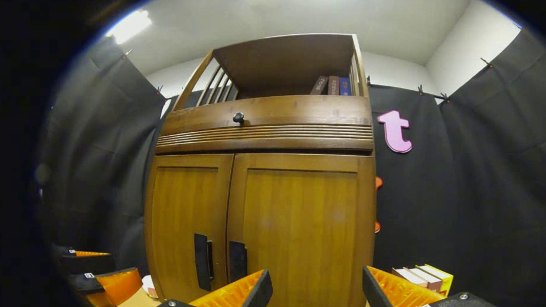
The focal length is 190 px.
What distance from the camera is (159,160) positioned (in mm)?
477

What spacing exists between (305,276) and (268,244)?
0.324 feet

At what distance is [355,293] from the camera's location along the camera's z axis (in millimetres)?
232

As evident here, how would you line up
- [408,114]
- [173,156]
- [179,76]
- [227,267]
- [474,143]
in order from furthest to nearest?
[179,76], [408,114], [474,143], [173,156], [227,267]

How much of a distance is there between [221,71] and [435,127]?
1265 millimetres

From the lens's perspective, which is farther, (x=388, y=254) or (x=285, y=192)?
(x=388, y=254)

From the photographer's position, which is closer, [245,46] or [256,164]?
[256,164]

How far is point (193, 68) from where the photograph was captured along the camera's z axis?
193.5 cm

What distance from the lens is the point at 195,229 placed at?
1.227 feet

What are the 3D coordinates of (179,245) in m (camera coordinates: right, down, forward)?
(-0.244, 0.233, 0.373)

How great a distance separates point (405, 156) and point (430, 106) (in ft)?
1.703

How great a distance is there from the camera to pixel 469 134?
2.074ft

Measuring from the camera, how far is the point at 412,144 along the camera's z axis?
2.723ft

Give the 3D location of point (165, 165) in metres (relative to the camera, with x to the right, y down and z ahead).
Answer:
(-0.299, 0.022, 0.462)

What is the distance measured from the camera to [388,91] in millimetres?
1029

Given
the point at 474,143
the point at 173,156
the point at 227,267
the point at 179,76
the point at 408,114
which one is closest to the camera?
the point at 227,267

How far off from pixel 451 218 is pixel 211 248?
1.079 m

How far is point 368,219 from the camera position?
27.9 centimetres

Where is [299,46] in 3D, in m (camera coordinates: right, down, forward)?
(0.075, -0.501, 0.656)

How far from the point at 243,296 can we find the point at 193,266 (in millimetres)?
356

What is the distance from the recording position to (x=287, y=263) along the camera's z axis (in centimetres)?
29.5

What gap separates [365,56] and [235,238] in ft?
7.774

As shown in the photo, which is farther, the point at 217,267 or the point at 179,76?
the point at 179,76
